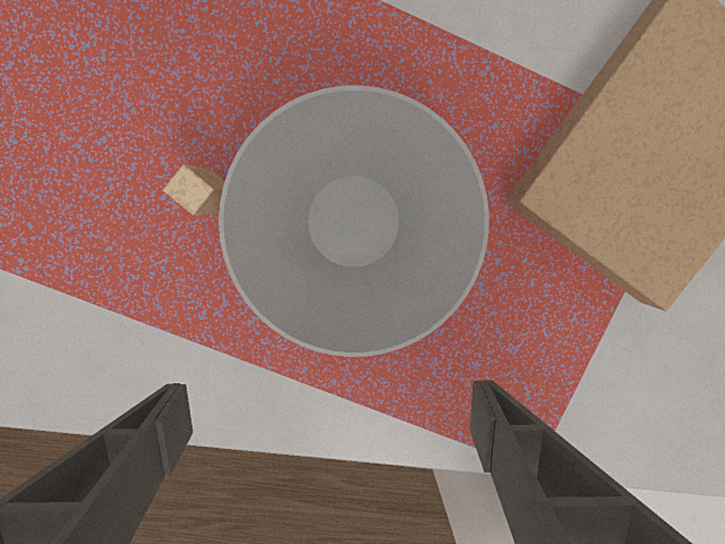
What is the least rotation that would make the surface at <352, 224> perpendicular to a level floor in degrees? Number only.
90
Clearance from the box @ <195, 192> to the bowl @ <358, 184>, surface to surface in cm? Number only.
0.5
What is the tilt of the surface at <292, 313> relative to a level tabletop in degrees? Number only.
53
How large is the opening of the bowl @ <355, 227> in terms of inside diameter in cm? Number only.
15.8
